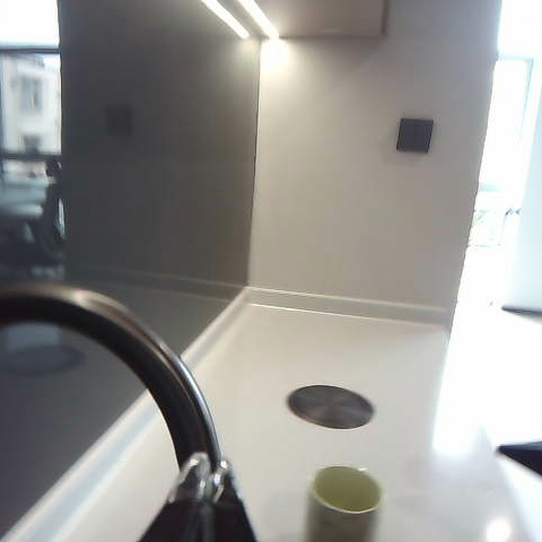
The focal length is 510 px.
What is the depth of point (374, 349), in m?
1.277
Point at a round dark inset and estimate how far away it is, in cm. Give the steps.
Location: (333, 407)
Edge pixels: (288, 397), (372, 415)
Size in pixels = √((372 − 288)² + (415 − 397)²) = 86 px
Physical size ≈ 16.2 cm
Distance from the camera = focal length × physical size ÷ size in pixels = 510 × 16.2 ÷ 86 = 96.1 cm
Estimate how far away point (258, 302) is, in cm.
157.8
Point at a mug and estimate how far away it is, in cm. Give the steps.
Location: (346, 496)
Edge pixels: (308, 504), (379, 504)
Size in pixels = 379 − 308 = 71 px
Physical size ≈ 8.2 cm
Distance from the camera = focal length × physical size ÷ size in pixels = 510 × 8.2 ÷ 71 = 58.9 cm
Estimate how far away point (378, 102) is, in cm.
137.6
